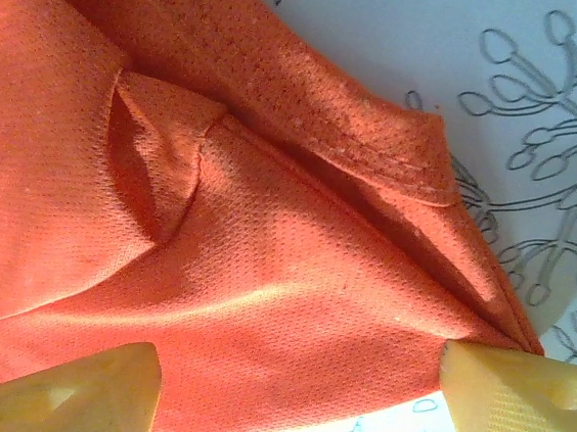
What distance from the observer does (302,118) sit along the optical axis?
7.7 centimetres

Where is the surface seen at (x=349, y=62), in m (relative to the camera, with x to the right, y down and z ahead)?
(0.011, -0.028, 0.072)

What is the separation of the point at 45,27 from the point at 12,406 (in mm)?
75

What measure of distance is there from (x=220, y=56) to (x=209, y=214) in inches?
1.33

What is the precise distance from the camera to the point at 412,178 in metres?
0.074

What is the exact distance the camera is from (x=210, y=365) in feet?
0.368

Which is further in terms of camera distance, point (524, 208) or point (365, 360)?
point (365, 360)

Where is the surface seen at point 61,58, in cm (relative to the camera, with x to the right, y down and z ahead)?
(-4.9, -3.4, 8.6)

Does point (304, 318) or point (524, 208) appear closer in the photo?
point (524, 208)

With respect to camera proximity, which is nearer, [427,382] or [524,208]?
[524,208]

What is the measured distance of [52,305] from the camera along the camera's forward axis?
122 mm

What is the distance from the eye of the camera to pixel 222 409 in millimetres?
117

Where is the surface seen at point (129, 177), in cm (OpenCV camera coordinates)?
(-3.6, -0.9, 9.2)

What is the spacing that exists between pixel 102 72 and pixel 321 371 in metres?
0.086

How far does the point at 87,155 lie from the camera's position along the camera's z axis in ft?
0.294

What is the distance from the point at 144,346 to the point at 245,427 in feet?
0.153

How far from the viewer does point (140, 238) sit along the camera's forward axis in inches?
3.77

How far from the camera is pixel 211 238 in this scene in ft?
0.300

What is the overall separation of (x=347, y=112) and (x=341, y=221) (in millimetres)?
21

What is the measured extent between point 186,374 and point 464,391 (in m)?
0.075

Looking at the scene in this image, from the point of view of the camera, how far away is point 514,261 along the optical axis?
3.07 inches
